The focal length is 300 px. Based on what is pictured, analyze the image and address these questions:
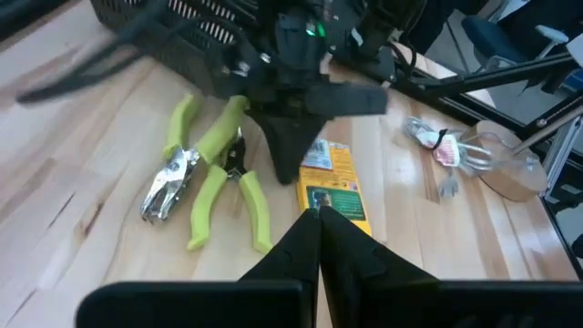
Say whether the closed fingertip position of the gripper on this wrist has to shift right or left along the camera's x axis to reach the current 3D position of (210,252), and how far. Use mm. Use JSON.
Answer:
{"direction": "left", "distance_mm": 75}

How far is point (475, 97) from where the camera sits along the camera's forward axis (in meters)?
0.576

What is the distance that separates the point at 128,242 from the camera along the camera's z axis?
0.694 feet

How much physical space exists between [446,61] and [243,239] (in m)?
3.298

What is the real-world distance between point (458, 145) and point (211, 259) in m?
0.374

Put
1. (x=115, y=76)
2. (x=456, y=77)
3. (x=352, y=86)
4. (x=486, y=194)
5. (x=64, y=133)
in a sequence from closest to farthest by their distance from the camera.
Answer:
(x=352, y=86)
(x=64, y=133)
(x=115, y=76)
(x=486, y=194)
(x=456, y=77)

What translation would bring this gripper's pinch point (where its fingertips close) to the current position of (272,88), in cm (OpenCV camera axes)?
(-2.7, -8.3, 13.3)

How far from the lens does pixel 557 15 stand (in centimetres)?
214.7

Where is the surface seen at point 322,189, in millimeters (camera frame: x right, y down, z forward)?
(30, 23, 299)

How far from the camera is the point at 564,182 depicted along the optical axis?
23.44 inches

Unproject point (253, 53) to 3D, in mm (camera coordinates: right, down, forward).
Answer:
(-30, -85, 220)

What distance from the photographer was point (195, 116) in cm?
30.1

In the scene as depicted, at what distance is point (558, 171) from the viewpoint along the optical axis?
493mm

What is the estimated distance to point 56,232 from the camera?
0.648 feet

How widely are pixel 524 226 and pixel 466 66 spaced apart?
3.120 meters

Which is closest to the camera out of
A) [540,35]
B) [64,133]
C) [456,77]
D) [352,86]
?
[352,86]

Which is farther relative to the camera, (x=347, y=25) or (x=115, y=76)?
(x=347, y=25)

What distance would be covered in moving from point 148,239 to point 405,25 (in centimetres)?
42.4

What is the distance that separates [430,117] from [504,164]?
0.426ft

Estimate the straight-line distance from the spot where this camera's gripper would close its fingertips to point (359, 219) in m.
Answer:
0.198

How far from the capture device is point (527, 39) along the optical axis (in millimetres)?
2244

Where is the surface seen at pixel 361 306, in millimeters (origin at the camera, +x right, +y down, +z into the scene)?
(14, 29, 61)

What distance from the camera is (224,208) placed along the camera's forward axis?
0.257 meters

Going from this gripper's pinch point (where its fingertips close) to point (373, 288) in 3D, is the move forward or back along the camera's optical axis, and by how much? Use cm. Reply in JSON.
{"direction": "back", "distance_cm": 5.5}

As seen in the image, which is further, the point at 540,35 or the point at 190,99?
the point at 540,35

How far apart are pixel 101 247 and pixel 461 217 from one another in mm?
392
